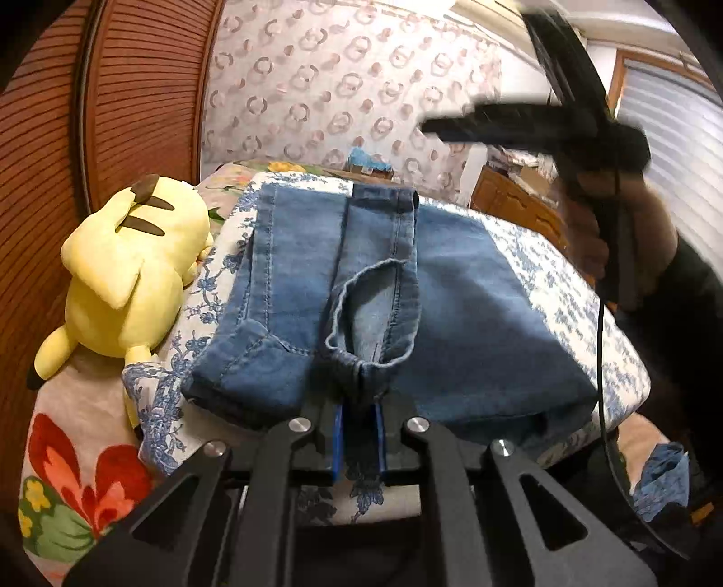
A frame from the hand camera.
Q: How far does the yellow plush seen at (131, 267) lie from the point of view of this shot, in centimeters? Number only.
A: 30.1
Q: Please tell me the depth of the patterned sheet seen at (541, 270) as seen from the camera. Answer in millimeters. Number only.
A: 421
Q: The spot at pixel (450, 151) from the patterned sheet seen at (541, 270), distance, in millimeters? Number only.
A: 1974
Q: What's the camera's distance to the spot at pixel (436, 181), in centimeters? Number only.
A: 213.3
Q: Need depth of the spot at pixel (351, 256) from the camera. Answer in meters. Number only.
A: 0.210
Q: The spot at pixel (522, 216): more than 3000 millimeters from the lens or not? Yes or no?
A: no
